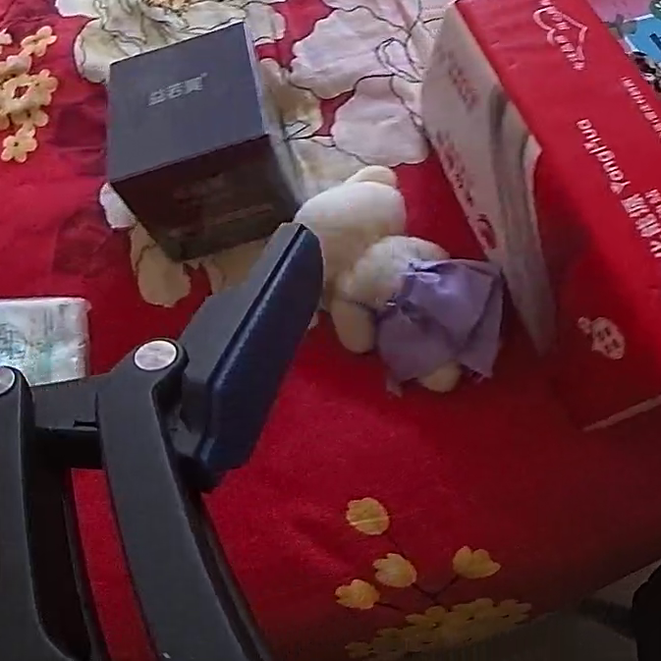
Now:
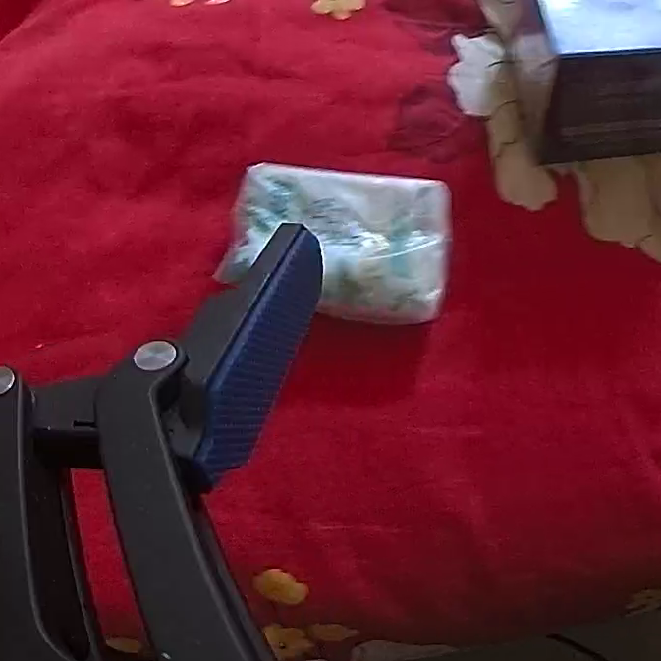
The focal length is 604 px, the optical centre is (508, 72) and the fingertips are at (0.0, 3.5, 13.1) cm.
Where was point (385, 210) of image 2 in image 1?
[39, 327]
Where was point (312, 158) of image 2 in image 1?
[3, 289]
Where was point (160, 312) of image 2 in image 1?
out of view
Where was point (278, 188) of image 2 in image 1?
out of view
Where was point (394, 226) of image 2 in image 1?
[45, 340]
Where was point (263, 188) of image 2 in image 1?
out of view
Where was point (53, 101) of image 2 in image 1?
out of view
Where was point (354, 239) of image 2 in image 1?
[21, 354]
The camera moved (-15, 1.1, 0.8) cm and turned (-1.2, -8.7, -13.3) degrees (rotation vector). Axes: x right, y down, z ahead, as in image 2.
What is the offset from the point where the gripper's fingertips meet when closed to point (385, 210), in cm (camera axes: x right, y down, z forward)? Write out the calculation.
In image 1: (39, 327)
Lens distortion: too large to triangulate
Depth ≈ 21.0 cm
Right of the camera ≈ -4.4 cm
Down from the camera ≈ 4.9 cm
From the fingertips = (right, down, depth) - fingertips = (-4.4, 4.9, 21.0) - (0.0, 3.5, 13.1) = (-4.4, 1.4, 7.9) cm
Between the fingers? no
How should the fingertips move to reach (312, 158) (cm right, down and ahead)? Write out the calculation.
In image 1: (3, 289)
Lens distortion: too large to triangulate
Depth ≈ 23.2 cm
Right of the camera ≈ -7.9 cm
Down from the camera ≈ 3.5 cm
From the fingertips = (right, down, depth) - fingertips = (-7.9, 3.5, 23.2) - (0.0, 3.5, 13.1) = (-7.9, 0.0, 10.1) cm
Between the fingers? no
